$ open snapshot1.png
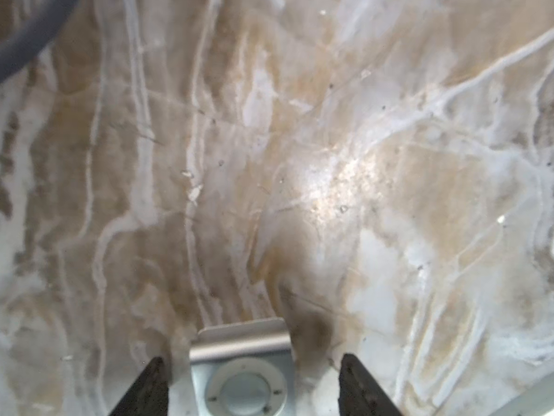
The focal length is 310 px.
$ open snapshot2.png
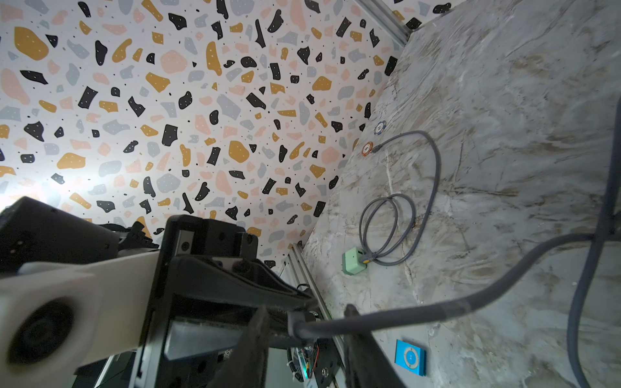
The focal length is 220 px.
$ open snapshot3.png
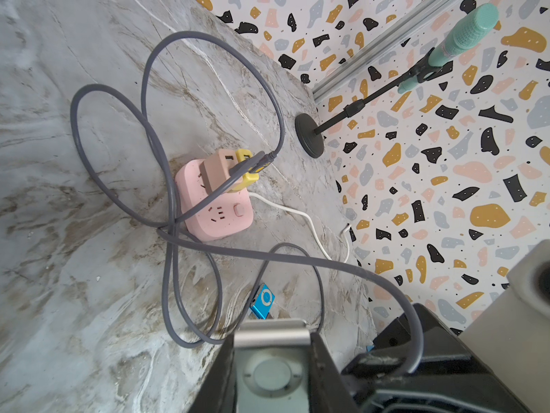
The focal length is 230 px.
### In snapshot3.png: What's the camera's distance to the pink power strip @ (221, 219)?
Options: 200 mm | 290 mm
290 mm

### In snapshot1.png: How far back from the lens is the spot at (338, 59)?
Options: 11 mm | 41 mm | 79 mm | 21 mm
79 mm

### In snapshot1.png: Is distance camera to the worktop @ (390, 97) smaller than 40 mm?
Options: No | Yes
No

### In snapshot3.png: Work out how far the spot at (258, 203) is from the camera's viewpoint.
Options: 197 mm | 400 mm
400 mm

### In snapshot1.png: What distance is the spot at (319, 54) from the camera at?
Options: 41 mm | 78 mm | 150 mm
78 mm

